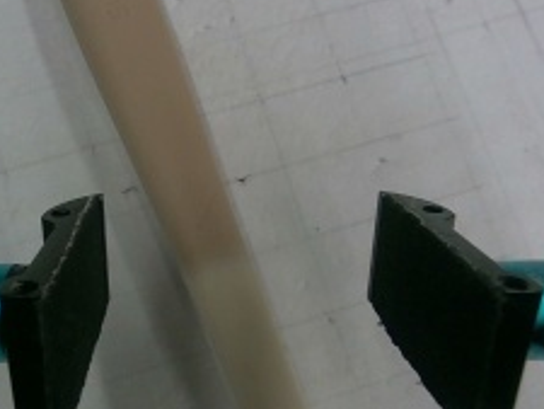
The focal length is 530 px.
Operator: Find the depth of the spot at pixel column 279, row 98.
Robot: 0.145 meters
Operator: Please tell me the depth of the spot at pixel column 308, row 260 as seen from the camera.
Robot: 0.138 meters
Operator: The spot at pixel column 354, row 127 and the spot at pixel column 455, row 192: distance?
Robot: 0.032 meters
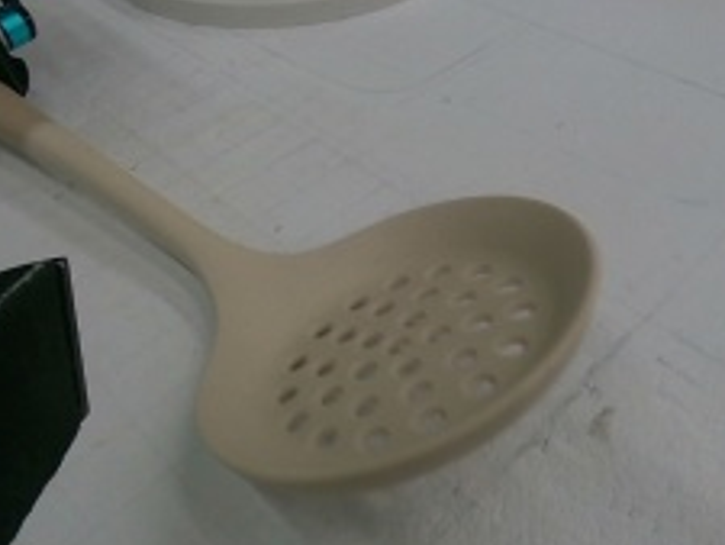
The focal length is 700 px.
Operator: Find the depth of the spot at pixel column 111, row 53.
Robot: 0.324 meters
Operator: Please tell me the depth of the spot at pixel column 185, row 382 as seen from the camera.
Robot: 0.195 meters
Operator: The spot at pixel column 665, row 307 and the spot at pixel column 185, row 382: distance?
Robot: 0.140 meters
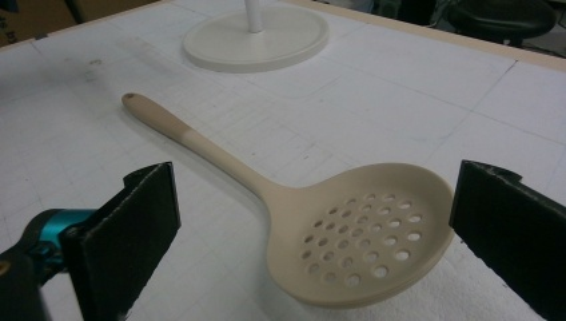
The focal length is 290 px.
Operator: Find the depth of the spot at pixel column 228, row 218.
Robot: 0.199 meters
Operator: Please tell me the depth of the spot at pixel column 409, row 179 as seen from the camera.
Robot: 0.165 meters
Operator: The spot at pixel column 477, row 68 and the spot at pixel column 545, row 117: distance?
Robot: 0.093 meters
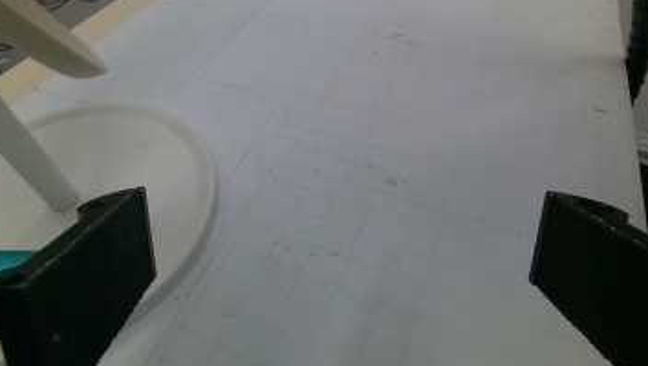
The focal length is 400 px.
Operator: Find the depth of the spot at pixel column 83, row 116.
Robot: 0.320 meters
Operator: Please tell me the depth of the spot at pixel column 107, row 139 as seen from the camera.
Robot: 0.302 meters
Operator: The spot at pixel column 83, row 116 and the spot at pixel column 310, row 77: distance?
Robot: 0.200 meters
